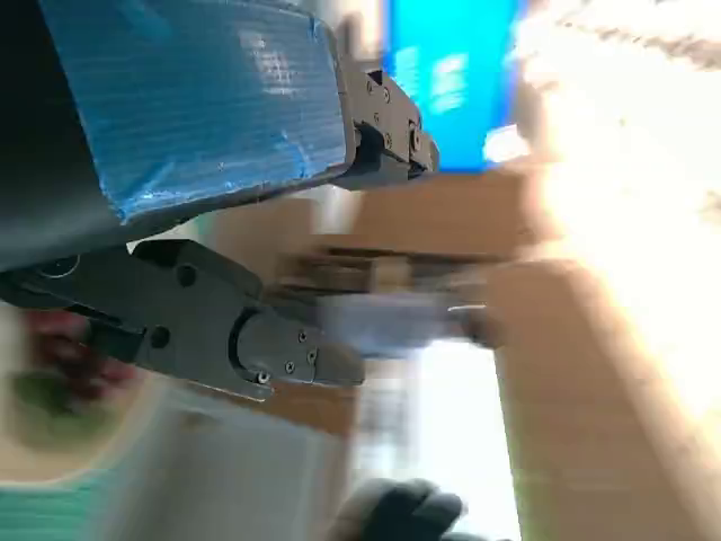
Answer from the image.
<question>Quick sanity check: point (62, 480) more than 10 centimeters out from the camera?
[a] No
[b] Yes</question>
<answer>[b]</answer>
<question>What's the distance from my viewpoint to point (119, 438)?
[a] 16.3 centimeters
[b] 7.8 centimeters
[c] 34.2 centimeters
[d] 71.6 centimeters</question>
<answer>[c]</answer>
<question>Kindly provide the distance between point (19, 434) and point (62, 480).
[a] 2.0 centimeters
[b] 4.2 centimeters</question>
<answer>[b]</answer>
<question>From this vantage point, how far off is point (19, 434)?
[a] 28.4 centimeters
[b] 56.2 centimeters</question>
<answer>[a]</answer>
